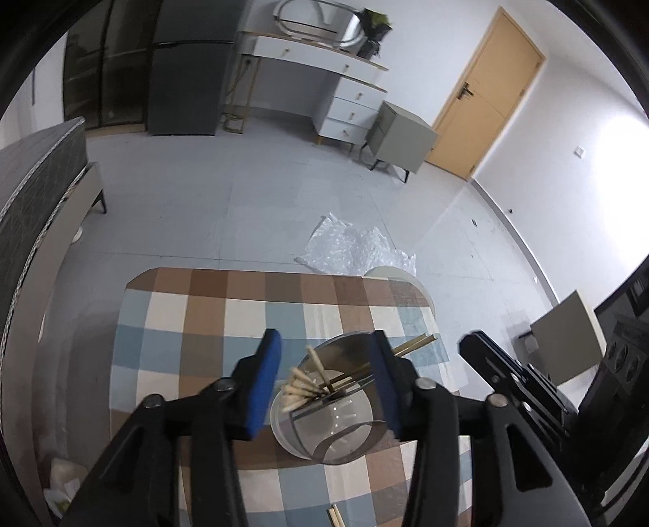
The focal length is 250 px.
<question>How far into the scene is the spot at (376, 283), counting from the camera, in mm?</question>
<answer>497 millimeters</answer>
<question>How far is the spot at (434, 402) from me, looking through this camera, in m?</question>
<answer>0.069 meters</answer>
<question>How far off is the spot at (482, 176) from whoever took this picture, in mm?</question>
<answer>2468 millimeters</answer>
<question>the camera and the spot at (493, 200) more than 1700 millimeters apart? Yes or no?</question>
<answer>yes</answer>
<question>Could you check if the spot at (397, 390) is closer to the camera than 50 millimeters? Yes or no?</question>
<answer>no</answer>
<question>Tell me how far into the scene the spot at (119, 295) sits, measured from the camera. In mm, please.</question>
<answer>602 millimeters</answer>
